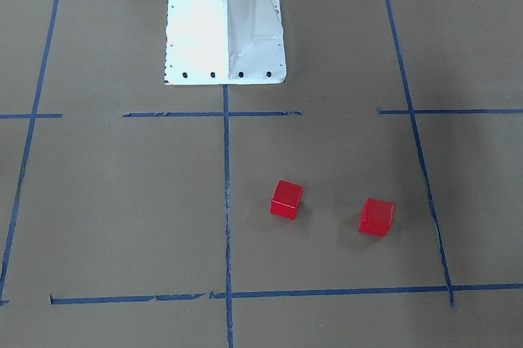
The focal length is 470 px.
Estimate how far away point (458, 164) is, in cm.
97.1
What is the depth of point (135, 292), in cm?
83.3
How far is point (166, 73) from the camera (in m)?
1.024
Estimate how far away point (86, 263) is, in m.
0.847
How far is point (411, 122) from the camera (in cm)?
101.2
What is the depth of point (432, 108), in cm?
102.5
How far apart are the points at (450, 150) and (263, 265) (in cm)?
47.4
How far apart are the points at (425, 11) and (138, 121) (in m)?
0.739
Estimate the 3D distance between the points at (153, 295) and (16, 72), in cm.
60.0
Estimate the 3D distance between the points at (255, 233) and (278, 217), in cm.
5.3
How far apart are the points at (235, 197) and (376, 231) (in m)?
0.277
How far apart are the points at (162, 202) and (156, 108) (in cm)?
22.8
